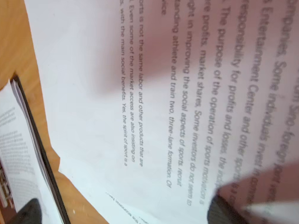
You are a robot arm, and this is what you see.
Input: I need to point straight at the files near x=187, y=45. How much left/right, how much up/down?
1: 28 millimetres right and 66 millimetres down
2: 28 millimetres right and 66 millimetres up
3: 28 millimetres left and 66 millimetres down
4: 28 millimetres left and 66 millimetres up
Output: 2
Input: How far should the end effector advance along its axis to be level with the files near x=187, y=45? Measure in millimeters.
Output: 24 millimetres.
